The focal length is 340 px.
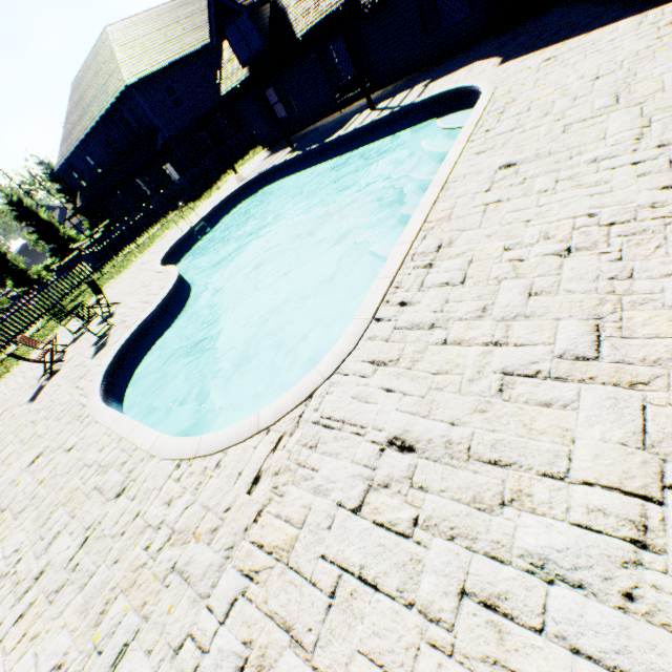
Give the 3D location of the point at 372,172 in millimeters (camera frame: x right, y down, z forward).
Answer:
(1489, -6712, 13812)

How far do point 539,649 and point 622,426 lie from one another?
4.88 feet

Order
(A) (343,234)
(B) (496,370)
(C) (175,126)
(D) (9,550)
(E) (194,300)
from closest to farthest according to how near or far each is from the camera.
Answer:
(B) (496,370), (D) (9,550), (E) (194,300), (A) (343,234), (C) (175,126)

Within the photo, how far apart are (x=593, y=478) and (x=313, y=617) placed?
2198mm

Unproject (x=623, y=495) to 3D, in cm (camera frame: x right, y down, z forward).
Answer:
(180, 100, 210)

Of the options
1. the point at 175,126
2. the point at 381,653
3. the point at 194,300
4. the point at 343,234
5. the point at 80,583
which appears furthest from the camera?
the point at 175,126

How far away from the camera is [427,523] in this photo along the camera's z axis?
2521 millimetres

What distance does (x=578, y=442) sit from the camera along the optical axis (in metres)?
2.41

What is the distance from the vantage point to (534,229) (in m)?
4.16

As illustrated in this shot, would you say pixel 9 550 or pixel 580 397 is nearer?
pixel 580 397

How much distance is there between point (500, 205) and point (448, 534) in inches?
174

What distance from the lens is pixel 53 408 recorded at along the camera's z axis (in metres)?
8.02

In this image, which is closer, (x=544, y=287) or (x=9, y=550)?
(x=544, y=287)

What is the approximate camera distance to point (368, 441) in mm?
3250

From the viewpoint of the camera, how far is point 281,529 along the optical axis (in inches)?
120

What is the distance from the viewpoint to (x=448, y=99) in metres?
10.5

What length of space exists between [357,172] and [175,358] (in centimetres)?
1029

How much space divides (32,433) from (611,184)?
454 inches

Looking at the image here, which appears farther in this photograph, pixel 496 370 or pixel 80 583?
pixel 80 583

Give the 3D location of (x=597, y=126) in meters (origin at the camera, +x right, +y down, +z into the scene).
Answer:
(3.93, -3.14, 5.04)

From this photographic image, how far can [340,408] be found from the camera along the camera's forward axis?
12.1ft

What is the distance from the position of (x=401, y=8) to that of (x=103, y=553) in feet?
62.2
